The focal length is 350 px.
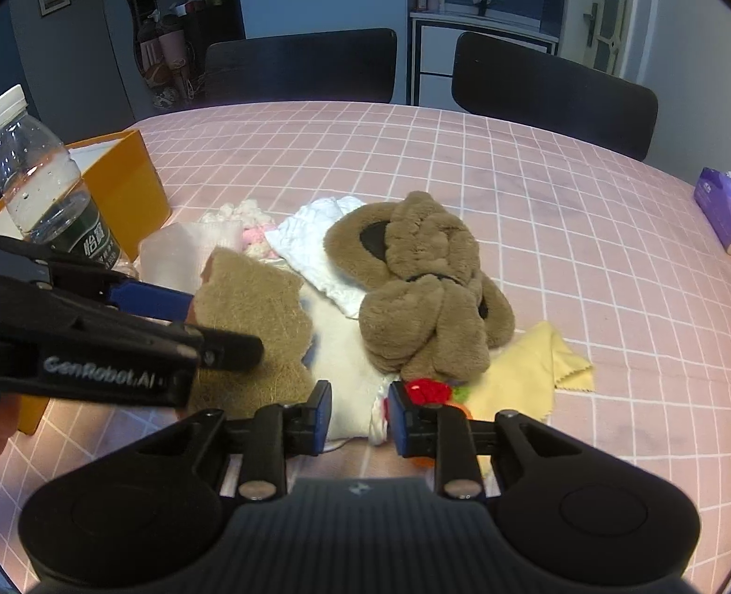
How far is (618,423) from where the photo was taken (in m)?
0.18

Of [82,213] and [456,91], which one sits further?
[456,91]

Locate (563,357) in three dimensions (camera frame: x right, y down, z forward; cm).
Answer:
(13.5, 4.1, 20.8)

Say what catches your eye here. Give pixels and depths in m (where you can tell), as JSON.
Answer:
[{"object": "pale cushion", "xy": [342, 361], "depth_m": 0.221}, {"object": "yellow cloth", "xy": [534, 370], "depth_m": 0.198}, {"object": "orange box", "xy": [124, 192], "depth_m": 0.266}, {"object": "water bottle", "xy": [45, 192]}]

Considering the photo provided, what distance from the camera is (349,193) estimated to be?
1.116 feet

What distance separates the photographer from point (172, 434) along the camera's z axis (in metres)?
0.07

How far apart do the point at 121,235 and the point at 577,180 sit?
0.52m

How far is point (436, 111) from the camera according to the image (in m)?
0.48

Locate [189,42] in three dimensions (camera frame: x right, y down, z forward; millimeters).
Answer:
(-1380, -2018, 1941)

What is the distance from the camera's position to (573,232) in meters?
0.30

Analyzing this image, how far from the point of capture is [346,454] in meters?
0.19

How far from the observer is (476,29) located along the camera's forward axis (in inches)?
49.73

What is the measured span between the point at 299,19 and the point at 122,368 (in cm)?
190.5

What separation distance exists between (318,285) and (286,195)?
143 millimetres

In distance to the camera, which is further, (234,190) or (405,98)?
(405,98)

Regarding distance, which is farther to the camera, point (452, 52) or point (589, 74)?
point (452, 52)

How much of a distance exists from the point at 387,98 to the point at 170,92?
249.0 cm

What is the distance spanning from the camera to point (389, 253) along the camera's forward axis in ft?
0.71
